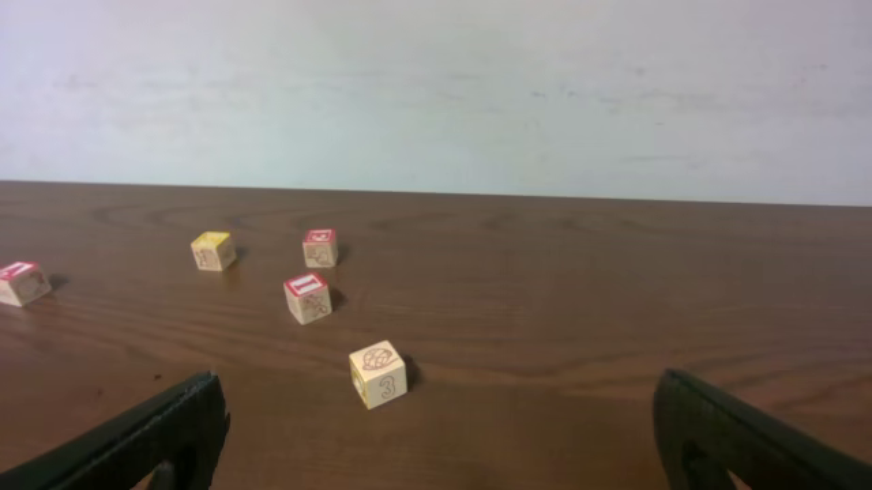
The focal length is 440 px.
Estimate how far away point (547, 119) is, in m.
0.579
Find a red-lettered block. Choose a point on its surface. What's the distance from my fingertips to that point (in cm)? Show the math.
Where the fingertips would meet: at (431, 405), depth ≈ 9.5 cm
Red-lettered block: at (319, 244), depth ≈ 45.2 cm
Ahead = object depth - fingertip depth = 45.2 - 9.5 = 35.7 cm
Right of the fingertips ≈ -11.5 cm
Down from the fingertips ≈ -3.4 cm
Straight-line distance = √(ahead² + right² + down²) = √(35.7² + (-11.5)² + (-3.4)²) = 37.7 cm
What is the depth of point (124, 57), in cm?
61.4
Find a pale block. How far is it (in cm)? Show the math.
Position in the image: (376, 361)
Edges: (367, 348), (391, 400)
Size in the image = √((391 - 367)² + (400 - 348)²) = 57 px
Real size ≈ 4.0 cm
Depth = focal length × real size / size in the image = 440 × 4.0 / 57 = 30.9 cm
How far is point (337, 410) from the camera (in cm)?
30.5
